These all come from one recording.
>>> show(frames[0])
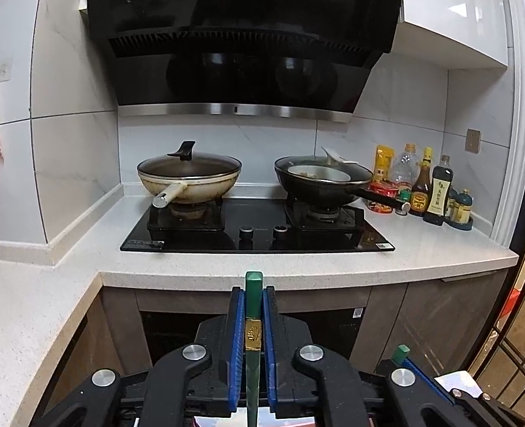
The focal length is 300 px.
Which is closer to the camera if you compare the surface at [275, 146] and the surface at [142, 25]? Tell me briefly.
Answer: The surface at [142, 25].
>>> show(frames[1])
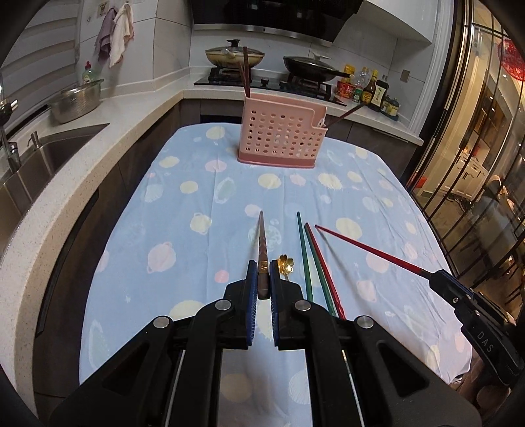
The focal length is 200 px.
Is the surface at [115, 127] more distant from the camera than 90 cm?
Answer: No
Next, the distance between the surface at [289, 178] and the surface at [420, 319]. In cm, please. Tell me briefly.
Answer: About 37.8 cm apart.
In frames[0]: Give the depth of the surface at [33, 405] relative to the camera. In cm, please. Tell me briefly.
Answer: 26.9 cm.
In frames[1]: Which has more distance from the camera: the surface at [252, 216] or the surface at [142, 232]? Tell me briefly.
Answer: It's the surface at [252, 216].
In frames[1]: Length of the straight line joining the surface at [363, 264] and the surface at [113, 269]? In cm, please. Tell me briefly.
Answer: It comes to 37.9 cm.
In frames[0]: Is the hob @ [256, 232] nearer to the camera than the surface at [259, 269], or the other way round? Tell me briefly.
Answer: It's the surface at [259, 269].
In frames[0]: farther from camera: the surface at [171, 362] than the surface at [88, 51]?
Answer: No
